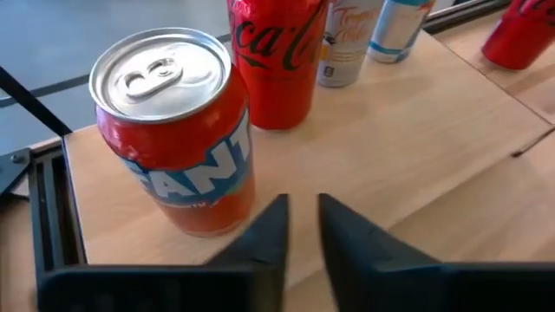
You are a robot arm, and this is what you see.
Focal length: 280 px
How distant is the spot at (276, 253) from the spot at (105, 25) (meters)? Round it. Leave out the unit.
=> 2.32
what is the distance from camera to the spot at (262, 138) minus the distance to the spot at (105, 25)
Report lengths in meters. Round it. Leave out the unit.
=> -1.61
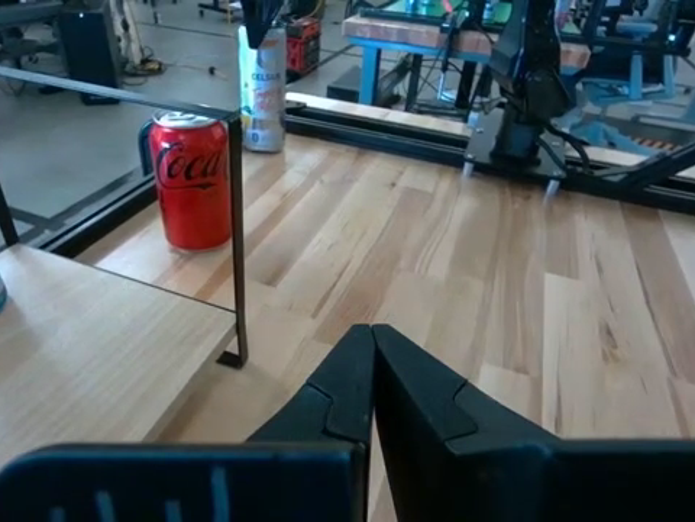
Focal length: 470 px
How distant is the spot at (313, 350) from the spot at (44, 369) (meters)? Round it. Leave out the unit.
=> 0.17
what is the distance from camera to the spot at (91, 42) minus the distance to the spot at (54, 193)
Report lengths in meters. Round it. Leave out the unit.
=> 0.91
